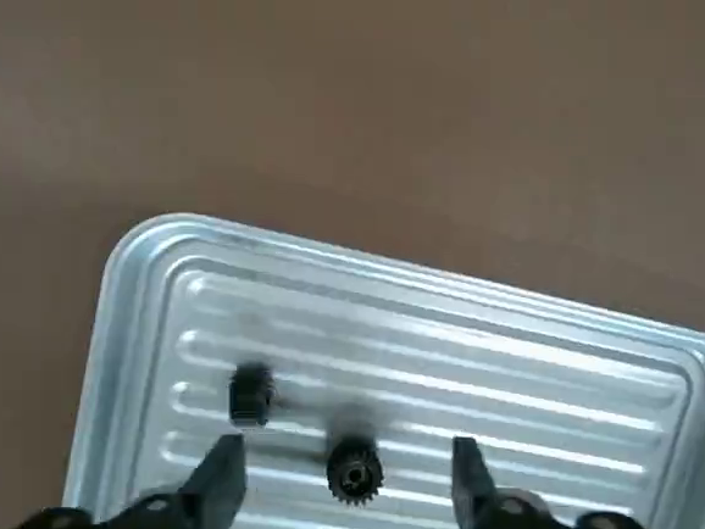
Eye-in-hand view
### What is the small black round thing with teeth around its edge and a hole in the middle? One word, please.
Gear

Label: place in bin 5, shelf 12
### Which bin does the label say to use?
Bin 5

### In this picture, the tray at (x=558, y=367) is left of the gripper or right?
right

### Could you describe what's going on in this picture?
A shiny metal tray with raised ridges sits at an angle on a plain brown surface. Two small dark parts rest on it, at least one of them with teeth around its edge. The black fingers of a gripper reach in from the bottom of the view.

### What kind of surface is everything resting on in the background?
A plain brown surface

